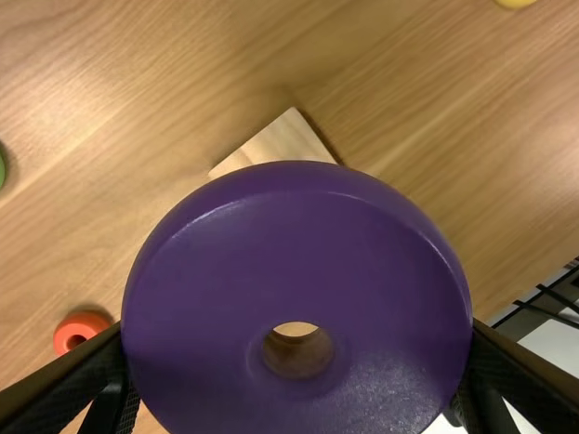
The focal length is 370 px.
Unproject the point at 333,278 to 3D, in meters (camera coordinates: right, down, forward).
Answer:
(0.008, 0.012, 0.069)

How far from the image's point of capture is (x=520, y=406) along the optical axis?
0.213 feet

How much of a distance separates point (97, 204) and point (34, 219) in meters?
0.051

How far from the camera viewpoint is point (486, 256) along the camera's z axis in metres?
0.329

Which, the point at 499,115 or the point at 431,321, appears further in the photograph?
the point at 499,115

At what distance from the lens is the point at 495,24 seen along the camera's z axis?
289 mm

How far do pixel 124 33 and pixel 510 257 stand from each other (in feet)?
1.235

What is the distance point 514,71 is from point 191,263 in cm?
33.6

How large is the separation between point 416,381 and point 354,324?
0.020 metres

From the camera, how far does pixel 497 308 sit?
340mm

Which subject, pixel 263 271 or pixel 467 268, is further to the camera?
pixel 467 268

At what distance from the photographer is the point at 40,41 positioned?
26.5cm

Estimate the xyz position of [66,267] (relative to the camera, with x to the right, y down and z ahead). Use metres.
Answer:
(-0.184, 0.041, 0.300)

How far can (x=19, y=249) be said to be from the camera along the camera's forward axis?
29.4 centimetres

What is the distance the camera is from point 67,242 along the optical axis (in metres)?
0.296

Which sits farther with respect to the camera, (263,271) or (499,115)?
(499,115)

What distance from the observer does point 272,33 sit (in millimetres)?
277
